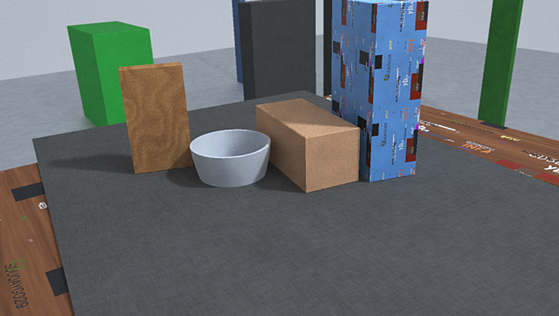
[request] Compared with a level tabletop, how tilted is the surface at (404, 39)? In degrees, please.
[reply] 90°.
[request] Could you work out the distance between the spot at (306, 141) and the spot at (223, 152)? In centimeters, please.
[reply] 12.9cm.
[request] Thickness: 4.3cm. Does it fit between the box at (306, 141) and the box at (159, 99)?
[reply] Yes.
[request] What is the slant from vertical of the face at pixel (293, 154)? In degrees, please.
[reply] 0°.
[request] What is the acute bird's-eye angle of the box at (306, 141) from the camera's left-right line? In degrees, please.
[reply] 66°.
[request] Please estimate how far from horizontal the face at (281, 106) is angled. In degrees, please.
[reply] 0°.
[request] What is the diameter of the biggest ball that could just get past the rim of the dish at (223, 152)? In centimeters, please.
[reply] 7.6cm.
